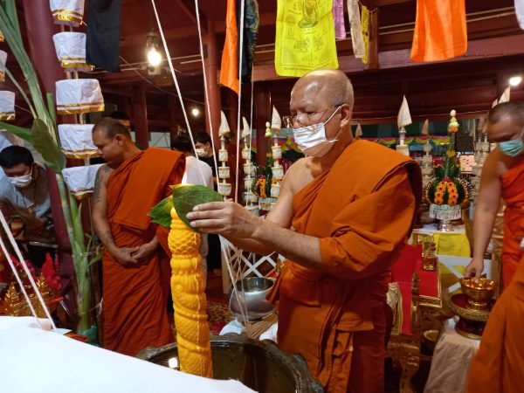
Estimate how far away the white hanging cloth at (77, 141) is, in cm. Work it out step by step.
Edge pixels: (61, 148), (96, 148)
Actual span ≈ 20.9 cm
Apparent span = 96 − 61 = 35 px
Focal length ≈ 320 px
Depth = focal length × actual span / apparent span = 320 × 20.9 / 35 = 191.1 cm
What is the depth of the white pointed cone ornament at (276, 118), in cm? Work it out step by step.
Edge pixels: (275, 106), (273, 130)
Actual span ≈ 25.0 cm
Apparent span = √((275 − 273)² + (130 − 106)²) = 24 px
Depth = focal length × actual span / apparent span = 320 × 25.0 / 24 = 333.3 cm
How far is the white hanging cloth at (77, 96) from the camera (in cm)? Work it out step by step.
Edge pixels: (55, 96), (103, 97)
Actual span ≈ 27.9 cm
Apparent span = √((103 − 55)² + (97 − 96)²) = 48 px
Depth = focal length × actual span / apparent span = 320 × 27.9 / 48 = 186.0 cm
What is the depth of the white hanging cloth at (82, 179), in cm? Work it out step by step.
Edge pixels: (62, 172), (97, 172)
Actual span ≈ 21.2 cm
Apparent span = 97 − 62 = 35 px
Depth = focal length × actual span / apparent span = 320 × 21.2 / 35 = 193.8 cm
